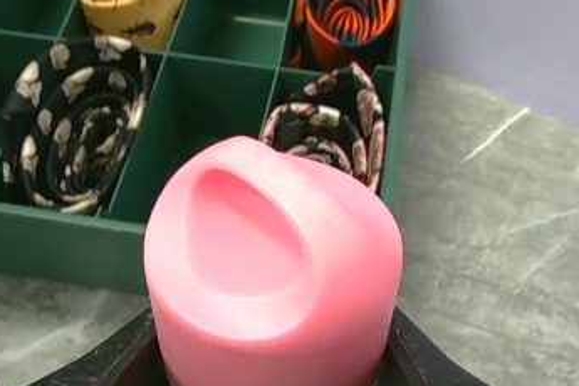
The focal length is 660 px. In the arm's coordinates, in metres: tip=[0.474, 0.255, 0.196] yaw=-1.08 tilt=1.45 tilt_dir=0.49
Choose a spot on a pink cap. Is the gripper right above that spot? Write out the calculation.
Pink cap: pixel (276, 257)
Going straight down, the gripper lands at: (274, 319)
Offset right in the image ≈ 0.001 m
Offset up in the image ≈ -0.012 m, after correcting for the viewing angle (in raw pixels, the point is above the landing spot)
Image right, in the arm's axes = (cos(yaw), sin(yaw)) = (cos(-1.08), sin(-1.08)) = (0.471, -0.882)
Image up, in the arm's axes = (-sin(yaw), cos(yaw)) = (0.882, 0.471)
Move = offset right · image right + offset up · image up = 0.001 · (0.471, -0.882) + (-0.012) · (0.882, 0.471) = (-0.010, -0.007) m
New position = tip + move = (0.474, 0.255) + (-0.010, -0.007) = (0.464, 0.248) m
Length of the move = √((-0.010)² + (-0.007)²) = 0.012 m
Lined up (within 0.02 m)? 0.012 < 0.02, so yes
